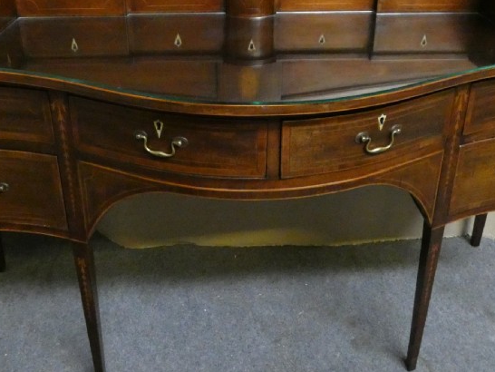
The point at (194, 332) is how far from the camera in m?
I'd estimate 1.73 m.
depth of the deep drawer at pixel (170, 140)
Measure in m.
Around 1.20 m.
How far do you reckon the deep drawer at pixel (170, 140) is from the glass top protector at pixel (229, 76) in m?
Roughly 0.15 m in a straight line.
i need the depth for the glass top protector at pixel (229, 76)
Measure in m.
I'd estimate 1.19 m.
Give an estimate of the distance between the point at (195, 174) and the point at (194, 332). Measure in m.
Approximately 0.68 m.
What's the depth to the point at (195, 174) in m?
It's roughly 1.22 m from the lens.
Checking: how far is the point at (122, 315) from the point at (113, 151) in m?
That's roughly 0.71 m.
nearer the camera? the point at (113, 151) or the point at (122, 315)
the point at (113, 151)
